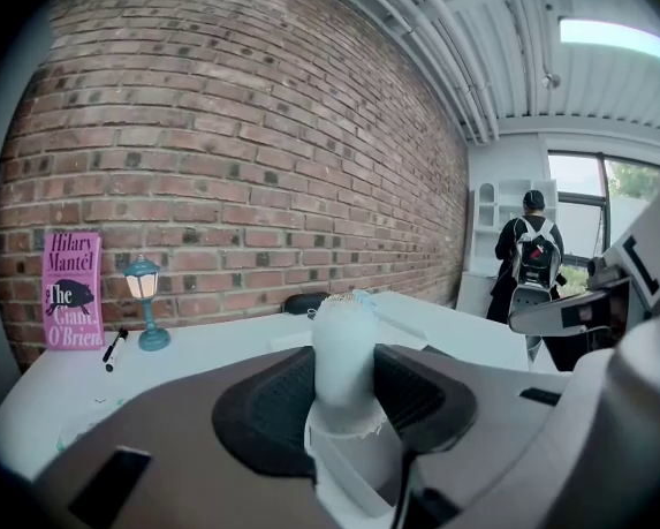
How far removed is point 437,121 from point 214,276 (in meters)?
1.88

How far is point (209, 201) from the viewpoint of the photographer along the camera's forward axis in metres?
0.37

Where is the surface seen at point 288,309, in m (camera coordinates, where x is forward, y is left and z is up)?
(0.514, 0.126, -0.136)

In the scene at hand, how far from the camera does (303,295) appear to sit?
1.771 ft

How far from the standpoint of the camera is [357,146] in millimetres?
622

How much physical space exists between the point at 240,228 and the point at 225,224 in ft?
0.13

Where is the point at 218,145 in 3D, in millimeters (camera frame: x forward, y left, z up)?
(354, 288, 298)

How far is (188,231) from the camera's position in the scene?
0.36 m

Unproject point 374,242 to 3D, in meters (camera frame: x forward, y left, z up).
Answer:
(0.767, -0.203, 0.100)

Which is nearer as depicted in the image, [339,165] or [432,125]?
[339,165]

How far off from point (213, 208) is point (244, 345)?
33.3cm

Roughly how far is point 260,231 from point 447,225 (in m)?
1.60

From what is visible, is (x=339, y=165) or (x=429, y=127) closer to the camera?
(x=339, y=165)

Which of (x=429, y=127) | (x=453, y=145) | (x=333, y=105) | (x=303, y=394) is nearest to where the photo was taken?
(x=303, y=394)

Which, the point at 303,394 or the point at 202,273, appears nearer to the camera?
the point at 303,394

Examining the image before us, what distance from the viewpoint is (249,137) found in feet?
1.29

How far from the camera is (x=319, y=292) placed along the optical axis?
2.035 feet

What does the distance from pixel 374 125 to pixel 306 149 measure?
422 millimetres

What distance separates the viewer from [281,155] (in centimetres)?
45.8

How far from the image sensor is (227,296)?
1.430ft

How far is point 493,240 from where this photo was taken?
5.304 ft

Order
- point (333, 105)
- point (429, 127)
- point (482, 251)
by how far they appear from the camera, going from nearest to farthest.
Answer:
point (333, 105) → point (429, 127) → point (482, 251)

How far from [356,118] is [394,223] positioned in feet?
1.72
